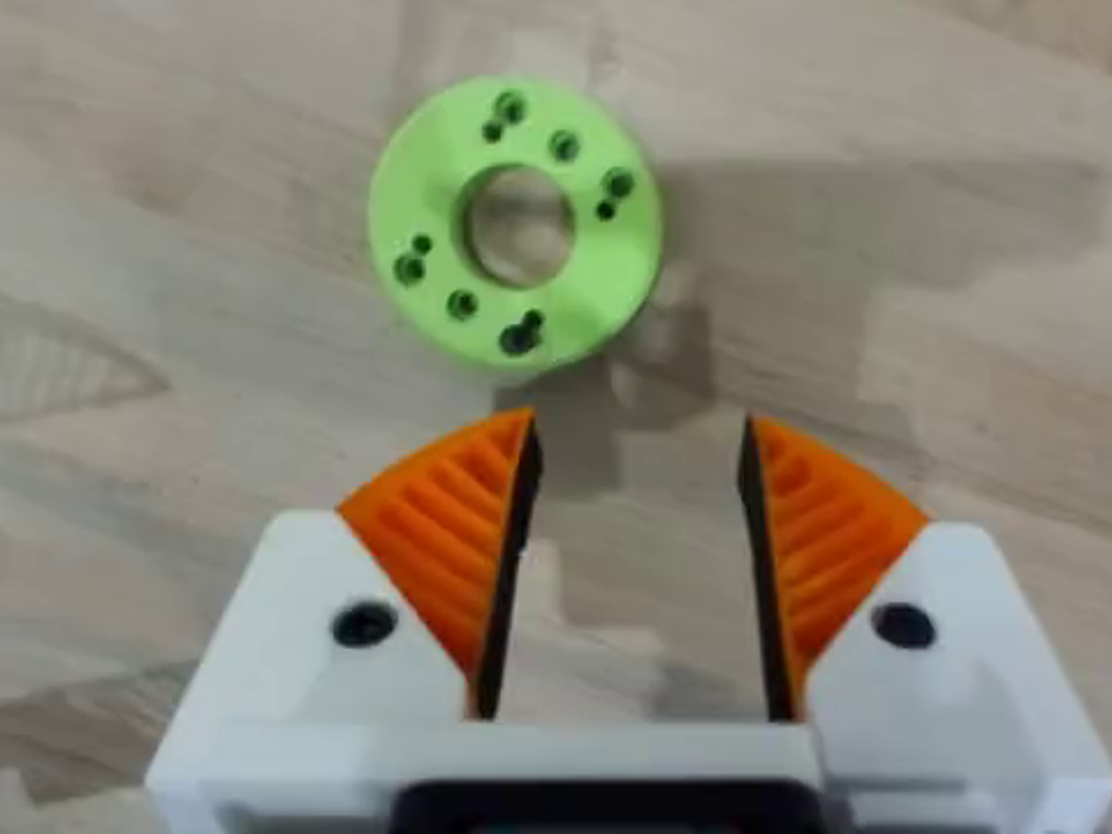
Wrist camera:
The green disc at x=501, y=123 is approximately 3.4 inches in width.
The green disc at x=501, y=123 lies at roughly 9.9 inches from the camera.
